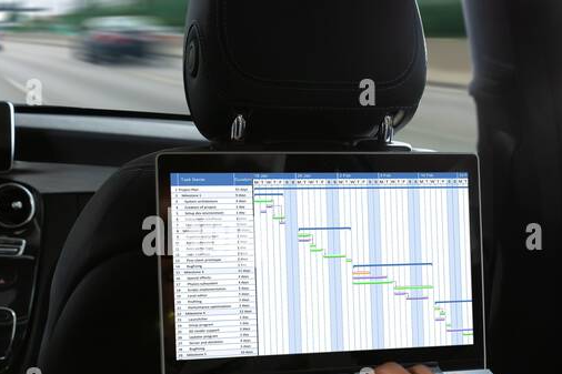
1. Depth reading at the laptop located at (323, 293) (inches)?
40.0 inches.
